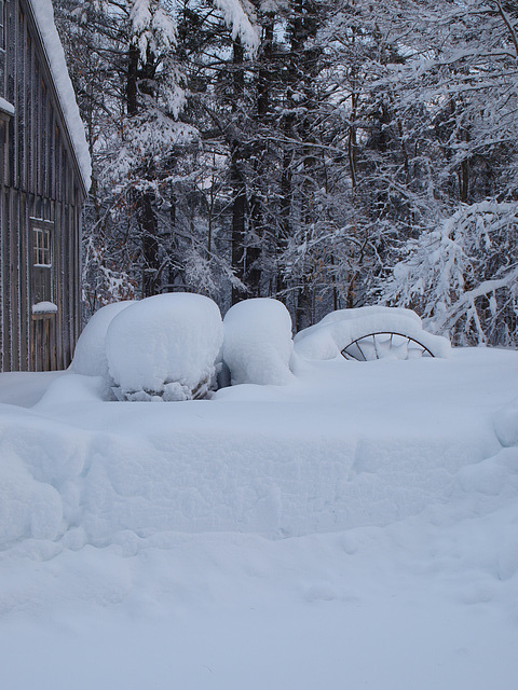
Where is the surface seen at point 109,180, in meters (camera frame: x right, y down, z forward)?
(-3.55, -3.91, 14.49)

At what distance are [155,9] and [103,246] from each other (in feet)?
18.6

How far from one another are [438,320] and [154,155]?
25.2 feet

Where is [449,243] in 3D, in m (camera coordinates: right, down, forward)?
(3.21, -1.72, 10.28)

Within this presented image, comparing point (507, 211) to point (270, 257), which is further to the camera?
point (270, 257)

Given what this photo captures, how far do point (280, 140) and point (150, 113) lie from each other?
363cm

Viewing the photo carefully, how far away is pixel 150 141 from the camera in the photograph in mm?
14016

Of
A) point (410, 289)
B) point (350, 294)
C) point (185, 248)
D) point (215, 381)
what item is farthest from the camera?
point (185, 248)

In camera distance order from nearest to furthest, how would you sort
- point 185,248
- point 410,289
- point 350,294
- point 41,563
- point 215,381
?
point 41,563
point 215,381
point 410,289
point 350,294
point 185,248

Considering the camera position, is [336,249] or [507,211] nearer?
[507,211]

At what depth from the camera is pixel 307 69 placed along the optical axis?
1691 cm

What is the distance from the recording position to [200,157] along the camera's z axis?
640 inches

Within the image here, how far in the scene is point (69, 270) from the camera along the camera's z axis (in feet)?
32.2

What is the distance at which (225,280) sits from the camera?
65.3ft

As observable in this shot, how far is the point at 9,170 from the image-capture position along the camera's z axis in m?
8.09

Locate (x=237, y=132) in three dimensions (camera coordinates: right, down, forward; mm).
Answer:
(-542, -5491, 15711)

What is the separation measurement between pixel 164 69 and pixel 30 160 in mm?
6861

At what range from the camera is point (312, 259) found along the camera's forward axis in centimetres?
1549

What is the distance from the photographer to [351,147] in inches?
654

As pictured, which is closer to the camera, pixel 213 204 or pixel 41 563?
pixel 41 563

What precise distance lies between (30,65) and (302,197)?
402 inches

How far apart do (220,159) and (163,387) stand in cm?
1350

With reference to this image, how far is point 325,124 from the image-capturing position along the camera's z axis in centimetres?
1734
